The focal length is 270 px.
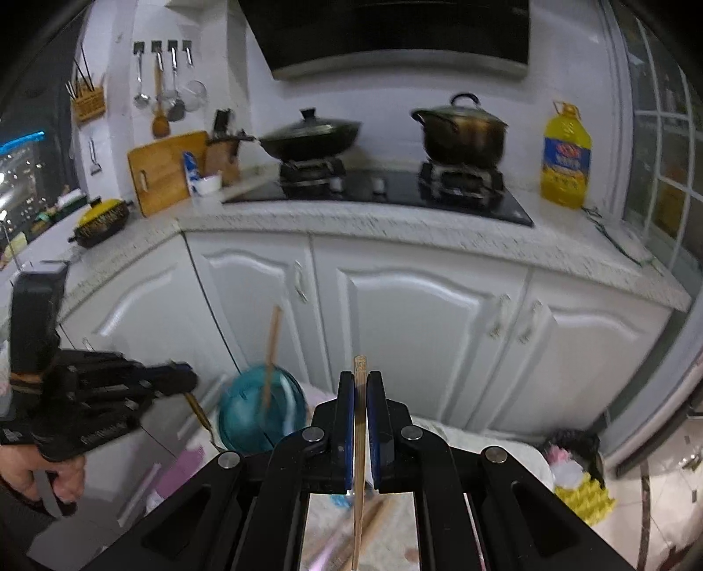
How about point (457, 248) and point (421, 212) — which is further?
point (421, 212)

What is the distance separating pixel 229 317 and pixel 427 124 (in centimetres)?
83.5

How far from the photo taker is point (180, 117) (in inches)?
28.38

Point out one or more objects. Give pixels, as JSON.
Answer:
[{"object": "dark bin", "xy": [571, 444]}, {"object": "wooden chopstick", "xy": [359, 439]}]

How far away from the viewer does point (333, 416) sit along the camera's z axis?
91 mm

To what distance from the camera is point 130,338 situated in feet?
1.869

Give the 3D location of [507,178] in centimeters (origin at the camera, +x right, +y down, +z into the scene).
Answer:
(53.8, -47.0, 75.6)

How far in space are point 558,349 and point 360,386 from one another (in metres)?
0.593

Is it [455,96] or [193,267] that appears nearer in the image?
[455,96]

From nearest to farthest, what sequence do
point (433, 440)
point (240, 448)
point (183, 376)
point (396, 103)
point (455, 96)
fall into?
point (433, 440) < point (183, 376) < point (240, 448) < point (455, 96) < point (396, 103)

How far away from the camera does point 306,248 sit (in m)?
0.572

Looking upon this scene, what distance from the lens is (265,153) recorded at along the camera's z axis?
1023 millimetres

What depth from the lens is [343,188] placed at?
2.014ft

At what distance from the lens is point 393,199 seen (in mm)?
512

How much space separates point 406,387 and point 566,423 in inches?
22.00

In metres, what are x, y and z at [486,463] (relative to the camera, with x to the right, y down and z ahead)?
(0.038, 0.044, 0.063)

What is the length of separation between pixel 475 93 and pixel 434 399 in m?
1.016

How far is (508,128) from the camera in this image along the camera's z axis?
652 mm
